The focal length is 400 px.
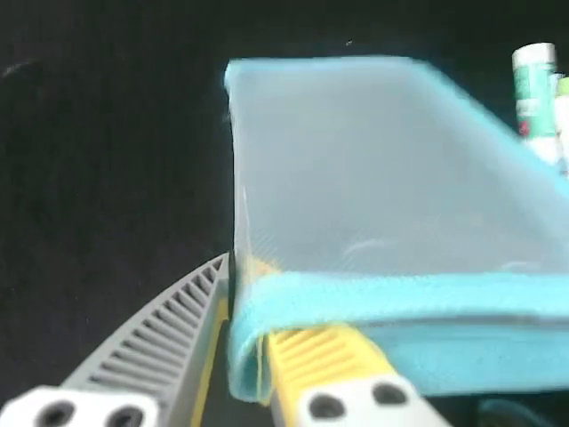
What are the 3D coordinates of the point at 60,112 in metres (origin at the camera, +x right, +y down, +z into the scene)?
(-0.138, -0.062, 0.263)

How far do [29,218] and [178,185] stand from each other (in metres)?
0.101

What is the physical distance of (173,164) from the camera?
0.257 metres

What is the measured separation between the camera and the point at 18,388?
257 mm

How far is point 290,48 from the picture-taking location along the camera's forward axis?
251 mm

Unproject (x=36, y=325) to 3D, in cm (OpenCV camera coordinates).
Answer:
(-15.3, 7.5, 26.1)

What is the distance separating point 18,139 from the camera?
26.5 cm

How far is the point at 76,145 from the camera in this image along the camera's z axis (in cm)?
26.2

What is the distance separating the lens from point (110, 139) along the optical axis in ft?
0.854

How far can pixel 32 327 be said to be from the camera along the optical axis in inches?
10.27

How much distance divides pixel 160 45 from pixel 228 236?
0.425 feet

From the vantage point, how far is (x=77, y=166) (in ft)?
0.859

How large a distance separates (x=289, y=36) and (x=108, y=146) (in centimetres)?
13.4

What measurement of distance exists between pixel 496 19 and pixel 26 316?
0.345 meters

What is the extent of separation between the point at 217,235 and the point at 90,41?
150 millimetres

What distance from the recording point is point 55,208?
26.3 centimetres

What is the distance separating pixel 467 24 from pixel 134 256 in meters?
0.249

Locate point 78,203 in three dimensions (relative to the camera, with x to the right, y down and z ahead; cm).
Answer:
(-12.6, -0.3, 26.2)
